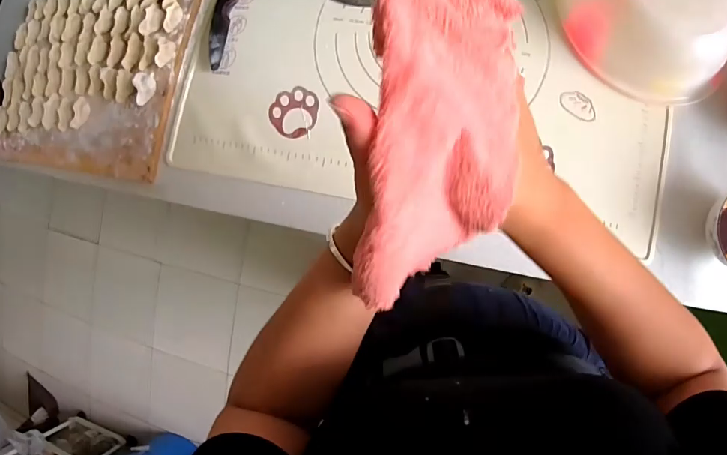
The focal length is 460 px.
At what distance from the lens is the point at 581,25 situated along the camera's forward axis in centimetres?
53.0

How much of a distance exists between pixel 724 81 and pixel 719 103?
0.123 ft

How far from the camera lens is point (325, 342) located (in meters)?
0.31

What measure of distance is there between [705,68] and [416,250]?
1.755 feet

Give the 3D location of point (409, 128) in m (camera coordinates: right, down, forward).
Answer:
(0.020, -0.045, 0.208)

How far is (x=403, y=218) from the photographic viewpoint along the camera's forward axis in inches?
8.98

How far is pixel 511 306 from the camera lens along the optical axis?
0.43m

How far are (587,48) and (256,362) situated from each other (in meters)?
0.55

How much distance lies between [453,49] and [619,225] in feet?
1.49

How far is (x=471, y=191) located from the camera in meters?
0.24

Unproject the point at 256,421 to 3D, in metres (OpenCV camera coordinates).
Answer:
(-0.078, 0.136, 0.301)

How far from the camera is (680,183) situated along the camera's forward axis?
1.748 feet

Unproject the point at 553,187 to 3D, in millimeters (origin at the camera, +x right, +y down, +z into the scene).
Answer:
(118, -26, 270)

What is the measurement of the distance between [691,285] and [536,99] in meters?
0.34

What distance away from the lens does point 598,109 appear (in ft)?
1.81

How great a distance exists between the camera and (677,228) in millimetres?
535

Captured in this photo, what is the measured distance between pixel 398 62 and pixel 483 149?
0.211 feet

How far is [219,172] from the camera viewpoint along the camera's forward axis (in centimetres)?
61.6

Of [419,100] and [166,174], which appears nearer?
[419,100]
